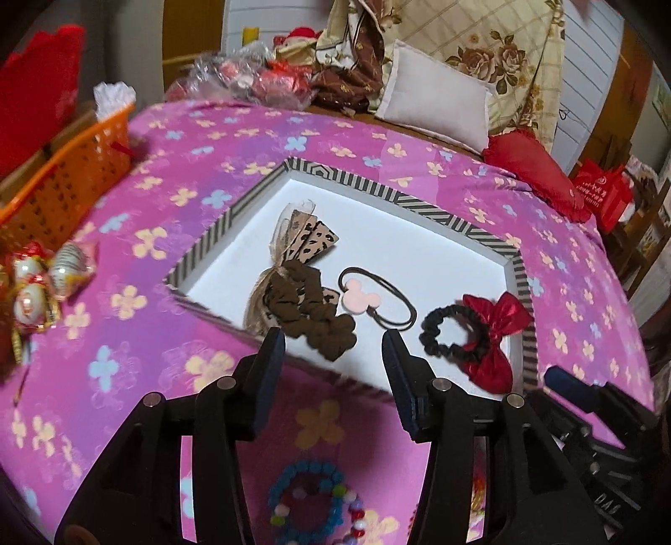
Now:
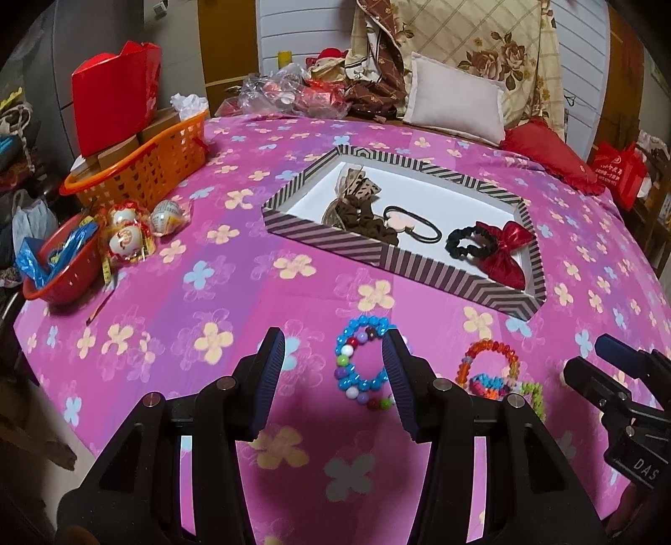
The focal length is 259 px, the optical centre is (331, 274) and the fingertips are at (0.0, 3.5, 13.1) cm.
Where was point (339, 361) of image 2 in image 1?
[273, 521]
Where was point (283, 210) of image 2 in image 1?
[191, 284]
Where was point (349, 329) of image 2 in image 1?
[283, 479]
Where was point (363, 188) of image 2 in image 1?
[312, 242]
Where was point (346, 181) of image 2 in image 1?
[288, 232]
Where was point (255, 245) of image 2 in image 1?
[164, 329]
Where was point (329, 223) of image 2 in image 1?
[254, 324]
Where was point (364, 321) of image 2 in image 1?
[302, 469]
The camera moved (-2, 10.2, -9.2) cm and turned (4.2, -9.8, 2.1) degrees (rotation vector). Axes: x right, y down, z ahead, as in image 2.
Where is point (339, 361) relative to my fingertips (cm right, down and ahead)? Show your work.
Match in image 1: (273, 521)
Lens distortion: too large to triangulate
Estimated depth ≈ 19.0 cm
Right of the camera ≈ 0.6 cm
Down from the camera ≈ 6.6 cm
Offset = (right, down, depth) − fingertips = (0.6, 6.6, 19.0) − (0.0, 3.5, 13.1) = (0.6, 3.1, 5.9) cm
Between the fingers? no
